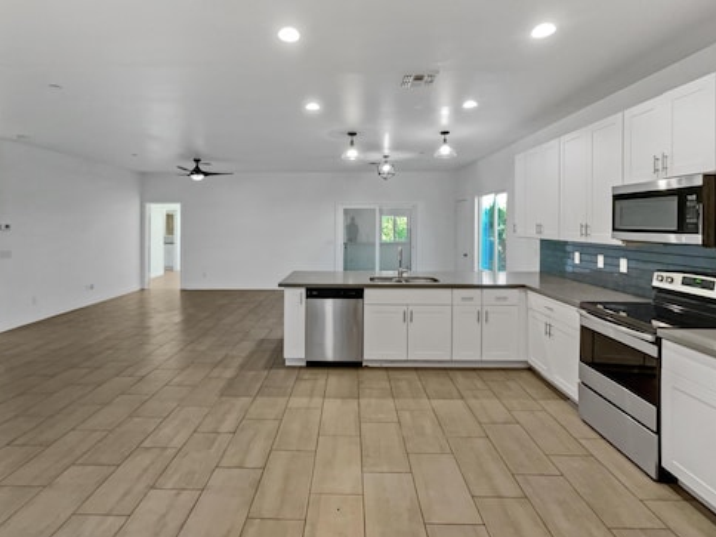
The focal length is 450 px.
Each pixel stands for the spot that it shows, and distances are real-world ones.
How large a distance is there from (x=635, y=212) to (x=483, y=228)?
520 cm

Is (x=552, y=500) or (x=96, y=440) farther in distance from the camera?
(x=96, y=440)

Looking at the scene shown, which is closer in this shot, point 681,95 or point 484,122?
point 681,95

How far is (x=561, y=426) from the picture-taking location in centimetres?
342

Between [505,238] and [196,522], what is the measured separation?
19.8 ft

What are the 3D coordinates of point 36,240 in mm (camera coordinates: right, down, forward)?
(-4841, -434, 6645)

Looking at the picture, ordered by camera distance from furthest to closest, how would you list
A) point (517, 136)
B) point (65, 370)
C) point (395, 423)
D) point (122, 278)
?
point (122, 278) > point (517, 136) > point (65, 370) > point (395, 423)

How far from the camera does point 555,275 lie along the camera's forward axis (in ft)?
17.2

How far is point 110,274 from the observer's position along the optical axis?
29.0 ft

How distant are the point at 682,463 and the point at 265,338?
453 cm

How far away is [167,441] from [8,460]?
917mm

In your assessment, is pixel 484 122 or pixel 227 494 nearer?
pixel 227 494

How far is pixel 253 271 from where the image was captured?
1004 cm

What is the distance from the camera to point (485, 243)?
27.0ft

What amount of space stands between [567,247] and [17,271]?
723 centimetres

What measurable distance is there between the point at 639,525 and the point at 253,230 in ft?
28.6

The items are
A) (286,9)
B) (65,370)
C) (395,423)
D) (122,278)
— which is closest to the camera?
(286,9)

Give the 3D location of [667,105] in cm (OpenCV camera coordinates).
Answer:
(194, -103, 285)

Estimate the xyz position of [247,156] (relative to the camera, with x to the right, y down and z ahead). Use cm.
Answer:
(-186, -190, 745)

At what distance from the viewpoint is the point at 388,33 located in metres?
2.70

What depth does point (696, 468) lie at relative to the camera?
2.39 m

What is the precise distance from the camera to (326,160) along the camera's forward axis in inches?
315

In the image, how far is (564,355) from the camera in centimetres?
382
